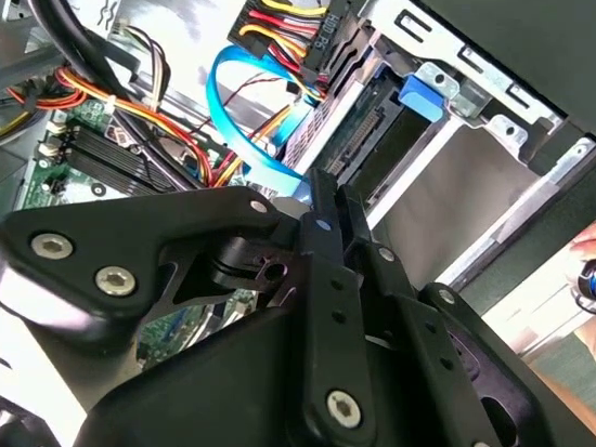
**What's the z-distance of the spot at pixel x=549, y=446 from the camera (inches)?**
I'd say 3.2 inches.

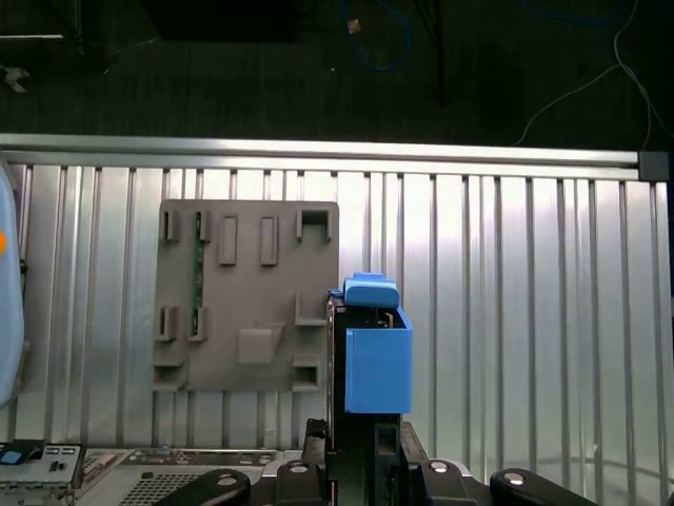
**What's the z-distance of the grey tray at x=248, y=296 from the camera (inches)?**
I'd say 18.6 inches.

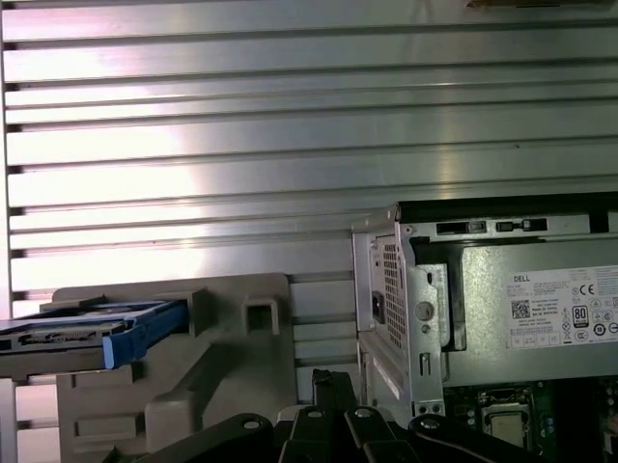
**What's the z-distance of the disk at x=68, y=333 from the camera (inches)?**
I'd say 8.2 inches.

